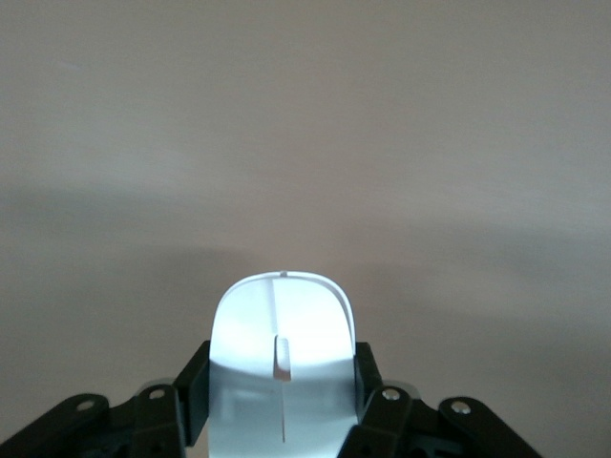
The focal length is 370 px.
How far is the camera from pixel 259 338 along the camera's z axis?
0.133 metres

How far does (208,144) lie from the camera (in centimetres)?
25.0

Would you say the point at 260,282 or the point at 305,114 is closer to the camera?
the point at 260,282

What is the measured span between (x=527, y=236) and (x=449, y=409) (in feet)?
0.608

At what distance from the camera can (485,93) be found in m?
0.242

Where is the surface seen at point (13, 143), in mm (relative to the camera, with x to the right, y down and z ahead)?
(-204, -62, 254)

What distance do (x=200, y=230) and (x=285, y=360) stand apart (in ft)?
0.484

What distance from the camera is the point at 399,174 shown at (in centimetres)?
24.8

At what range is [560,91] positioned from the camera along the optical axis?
24.1 centimetres

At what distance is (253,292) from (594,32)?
0.274m

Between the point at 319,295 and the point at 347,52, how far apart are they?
17.9 centimetres

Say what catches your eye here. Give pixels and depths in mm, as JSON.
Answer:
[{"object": "small white glossy oval mouse", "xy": [284, 367], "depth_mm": 131}]

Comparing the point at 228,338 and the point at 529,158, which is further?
the point at 529,158

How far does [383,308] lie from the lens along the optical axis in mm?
256

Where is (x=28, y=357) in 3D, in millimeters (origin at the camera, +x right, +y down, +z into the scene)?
(-204, 90, 266)

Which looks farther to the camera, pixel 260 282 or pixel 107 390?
pixel 107 390

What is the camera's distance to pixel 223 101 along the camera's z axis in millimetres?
248

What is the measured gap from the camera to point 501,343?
0.255 meters
